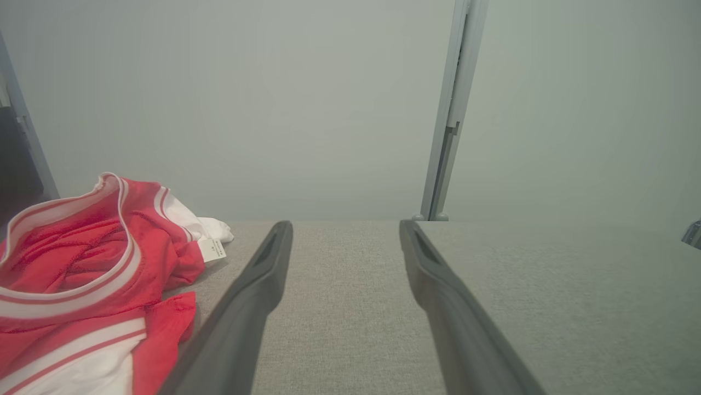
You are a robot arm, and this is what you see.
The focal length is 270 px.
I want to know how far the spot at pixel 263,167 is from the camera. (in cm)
65.7 cm
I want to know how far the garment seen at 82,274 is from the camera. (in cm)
20.7 cm
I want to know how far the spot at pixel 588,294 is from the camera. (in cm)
28.7 cm
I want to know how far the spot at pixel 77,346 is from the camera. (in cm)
17.5 cm
